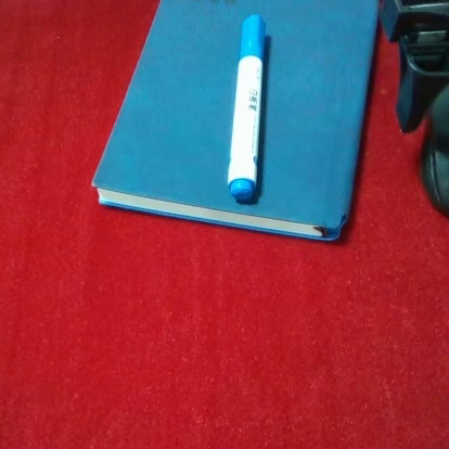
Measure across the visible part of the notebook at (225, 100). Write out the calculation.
True span ~ 15.4 cm
Opposite edges: (128, 86), (362, 121)
Apparent span = sqrt((362 - 128)**2 + (121 - 86)**2) = 237 px
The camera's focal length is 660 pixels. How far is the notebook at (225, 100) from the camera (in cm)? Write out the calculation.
Distance from the camera = focal length * true span / apparent span = 660 * 15.4 / 237 = 42.9 cm
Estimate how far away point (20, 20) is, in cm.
52.1
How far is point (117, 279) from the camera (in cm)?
39.4
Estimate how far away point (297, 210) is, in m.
0.39
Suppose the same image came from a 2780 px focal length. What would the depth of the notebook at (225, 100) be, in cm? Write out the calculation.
Distance from the camera = focal length * true span / apparent span = 2780 * 15.4 / 237 = 180.6 cm
